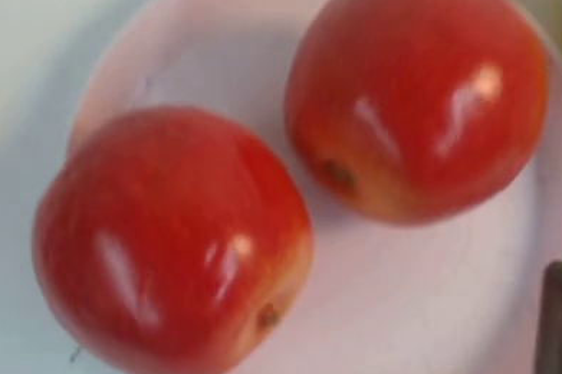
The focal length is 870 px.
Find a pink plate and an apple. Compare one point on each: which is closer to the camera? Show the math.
Pink plate: pixel (403, 344), depth ≈ 30.3 cm
Apple: pixel (173, 236), depth ≈ 22.8 cm
Compare the depths: 22.8 < 30.3
Answer: apple
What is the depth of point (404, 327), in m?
0.305
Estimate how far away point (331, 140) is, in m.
0.259
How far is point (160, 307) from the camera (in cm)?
22.4
